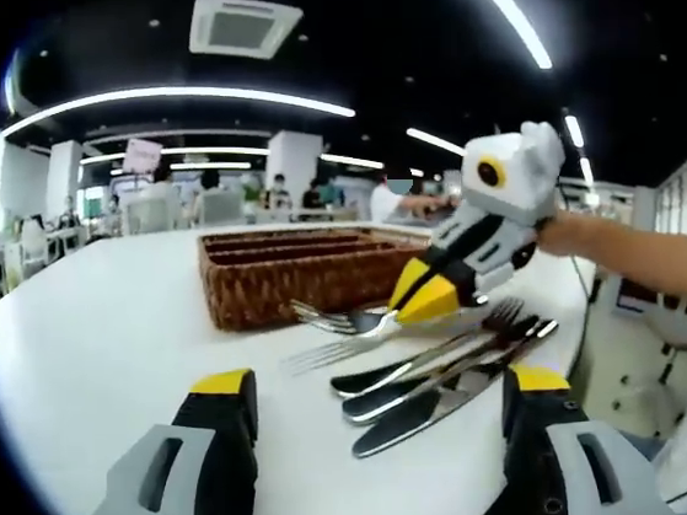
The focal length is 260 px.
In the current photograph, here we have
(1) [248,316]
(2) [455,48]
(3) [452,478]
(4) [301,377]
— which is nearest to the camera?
(3) [452,478]

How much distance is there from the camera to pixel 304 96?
3132mm

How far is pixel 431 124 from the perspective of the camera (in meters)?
3.756

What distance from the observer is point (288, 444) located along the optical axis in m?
0.089

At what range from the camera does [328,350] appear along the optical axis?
0.169 metres

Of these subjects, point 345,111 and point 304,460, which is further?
point 345,111

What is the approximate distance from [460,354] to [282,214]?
3071 millimetres

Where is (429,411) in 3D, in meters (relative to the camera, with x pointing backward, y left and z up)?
(-0.107, -0.041, -0.076)

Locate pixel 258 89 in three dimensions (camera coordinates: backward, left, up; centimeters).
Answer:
(-286.3, 119.8, 225.9)

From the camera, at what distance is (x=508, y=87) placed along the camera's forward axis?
2151mm

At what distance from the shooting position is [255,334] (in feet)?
0.611

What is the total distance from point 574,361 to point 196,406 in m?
0.229

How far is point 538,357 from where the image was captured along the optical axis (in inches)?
5.53

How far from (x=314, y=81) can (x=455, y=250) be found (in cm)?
341.3

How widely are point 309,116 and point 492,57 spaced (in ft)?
10.231

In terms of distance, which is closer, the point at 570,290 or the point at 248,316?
the point at 248,316

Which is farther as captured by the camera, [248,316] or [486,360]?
[248,316]

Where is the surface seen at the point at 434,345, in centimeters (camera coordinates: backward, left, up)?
(-17.2, -6.5, -6.4)

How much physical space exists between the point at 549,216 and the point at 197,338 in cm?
31.4

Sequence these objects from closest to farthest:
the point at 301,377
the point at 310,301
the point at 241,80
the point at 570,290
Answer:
the point at 301,377 → the point at 310,301 → the point at 570,290 → the point at 241,80

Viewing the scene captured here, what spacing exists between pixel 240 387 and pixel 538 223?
0.783ft

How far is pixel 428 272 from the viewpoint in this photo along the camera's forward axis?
0.633 ft

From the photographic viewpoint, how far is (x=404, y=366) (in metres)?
0.148
